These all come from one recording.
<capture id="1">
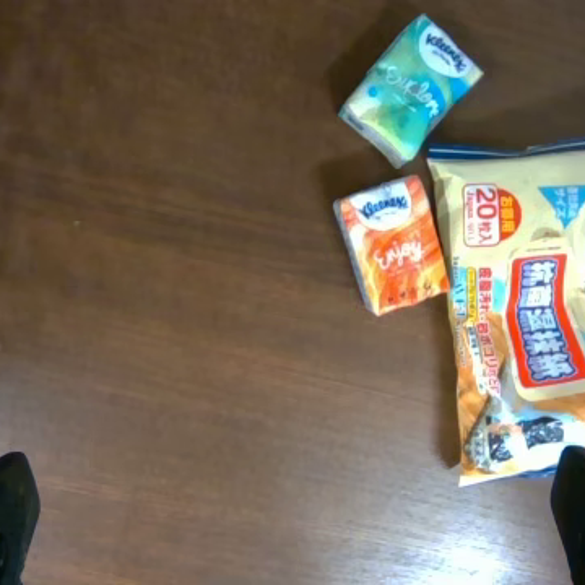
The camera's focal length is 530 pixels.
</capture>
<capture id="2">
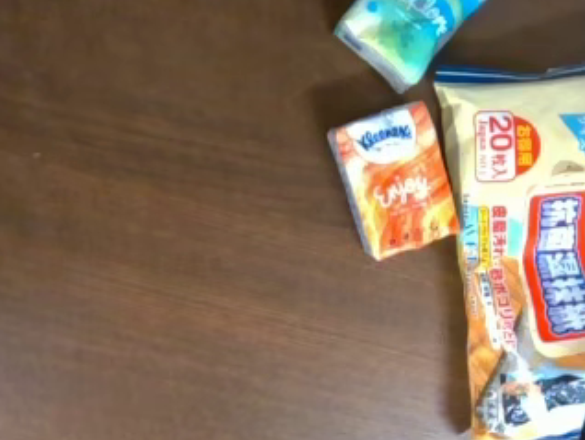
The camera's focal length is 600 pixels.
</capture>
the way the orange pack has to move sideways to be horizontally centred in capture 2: left.
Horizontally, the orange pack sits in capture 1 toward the right.
